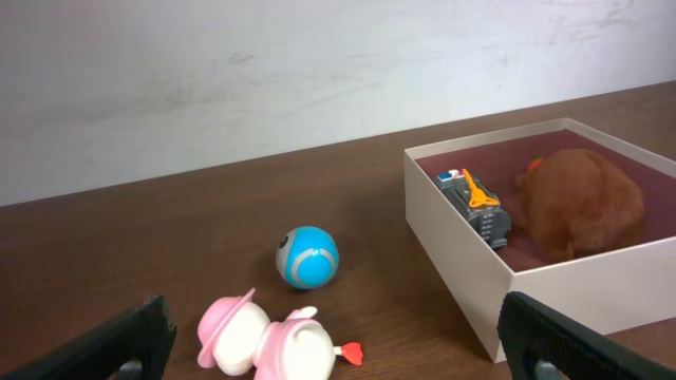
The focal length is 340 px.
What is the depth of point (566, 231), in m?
0.307
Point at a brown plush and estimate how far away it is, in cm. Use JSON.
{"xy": [581, 196], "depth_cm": 29.7}
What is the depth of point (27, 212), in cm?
56.0
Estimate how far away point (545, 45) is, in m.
0.616
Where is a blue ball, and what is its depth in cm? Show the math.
Location: (308, 260)
Endpoints: (277, 258), (338, 258)
Apparent size = 338 - 277 = 61 px
True size: about 5.6 cm
Distance from the camera = focal length * true size / apparent size = 340 * 5.6 / 61 = 31.2 cm
